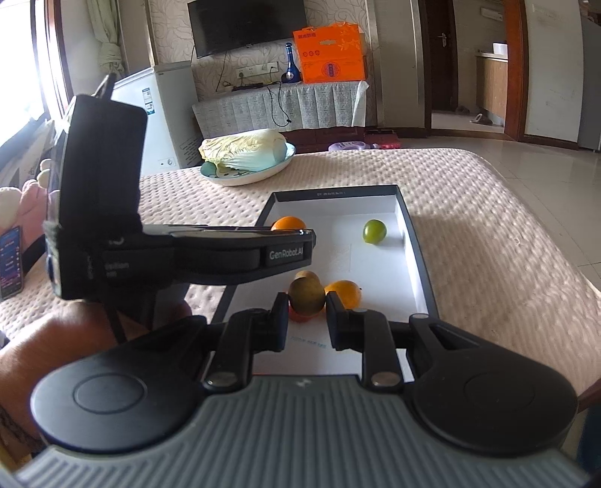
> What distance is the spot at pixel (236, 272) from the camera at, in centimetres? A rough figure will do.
11 centimetres.
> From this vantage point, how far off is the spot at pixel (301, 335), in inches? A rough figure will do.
9 inches.
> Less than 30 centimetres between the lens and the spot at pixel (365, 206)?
No.
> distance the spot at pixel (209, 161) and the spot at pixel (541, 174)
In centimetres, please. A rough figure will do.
208 centimetres.
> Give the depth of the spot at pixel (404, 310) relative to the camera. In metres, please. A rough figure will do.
0.24 metres.
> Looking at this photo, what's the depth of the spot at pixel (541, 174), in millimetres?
1417 millimetres.
